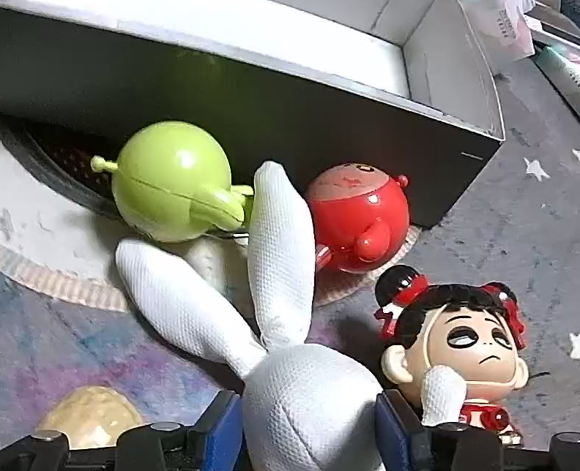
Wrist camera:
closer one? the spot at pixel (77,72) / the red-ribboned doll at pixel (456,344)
red-ribboned doll at pixel (456,344)
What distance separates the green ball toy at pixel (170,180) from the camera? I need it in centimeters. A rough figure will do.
20
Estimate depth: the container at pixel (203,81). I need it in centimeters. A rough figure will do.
22
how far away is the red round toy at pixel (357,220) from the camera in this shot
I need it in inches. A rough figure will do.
9
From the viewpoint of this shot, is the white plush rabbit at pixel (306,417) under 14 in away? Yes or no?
yes
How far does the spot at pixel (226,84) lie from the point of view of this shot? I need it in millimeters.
222
